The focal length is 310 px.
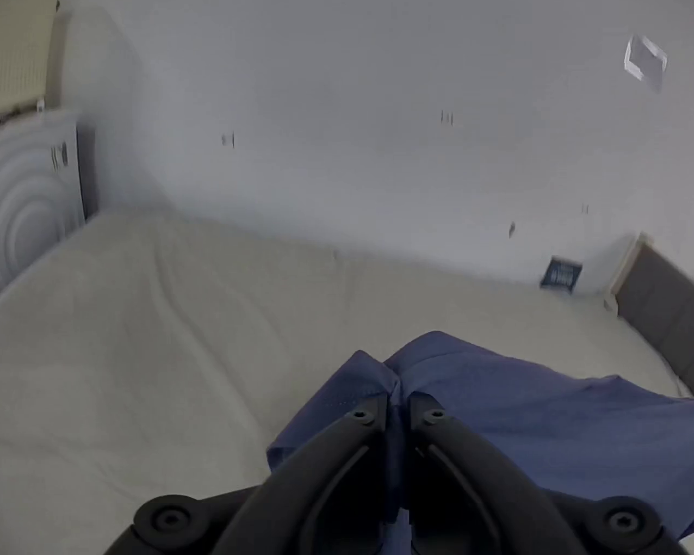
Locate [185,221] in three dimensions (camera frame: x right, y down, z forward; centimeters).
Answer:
(-53.7, -17.6, 93.6)

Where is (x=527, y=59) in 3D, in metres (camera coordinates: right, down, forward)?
(0.527, -0.668, 0.670)

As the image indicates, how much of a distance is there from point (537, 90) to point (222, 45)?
3.198 feet

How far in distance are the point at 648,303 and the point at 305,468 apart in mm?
1249

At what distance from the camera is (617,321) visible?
847 millimetres

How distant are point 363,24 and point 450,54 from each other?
10.46 inches

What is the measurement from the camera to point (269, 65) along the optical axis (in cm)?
73.8

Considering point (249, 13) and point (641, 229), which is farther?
point (641, 229)

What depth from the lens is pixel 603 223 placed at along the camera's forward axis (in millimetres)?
951

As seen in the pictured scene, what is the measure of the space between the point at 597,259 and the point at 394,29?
121.1cm

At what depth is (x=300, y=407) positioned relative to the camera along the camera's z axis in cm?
49.5

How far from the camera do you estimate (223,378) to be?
505 millimetres

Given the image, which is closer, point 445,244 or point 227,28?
point 227,28

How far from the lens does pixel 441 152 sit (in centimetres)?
86.1

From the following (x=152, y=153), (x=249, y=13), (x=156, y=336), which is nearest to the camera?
(x=156, y=336)

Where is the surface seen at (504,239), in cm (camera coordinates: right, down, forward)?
(56.4, -13.6, 101.1)

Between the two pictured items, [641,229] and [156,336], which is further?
[641,229]

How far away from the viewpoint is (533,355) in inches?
27.01

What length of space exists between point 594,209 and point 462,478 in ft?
4.269

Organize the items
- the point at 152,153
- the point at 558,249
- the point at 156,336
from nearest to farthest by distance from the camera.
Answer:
the point at 156,336 → the point at 152,153 → the point at 558,249

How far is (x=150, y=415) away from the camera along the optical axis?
409 millimetres

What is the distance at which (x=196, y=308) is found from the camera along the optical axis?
62.8cm

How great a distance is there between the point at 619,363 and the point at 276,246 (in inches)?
43.68
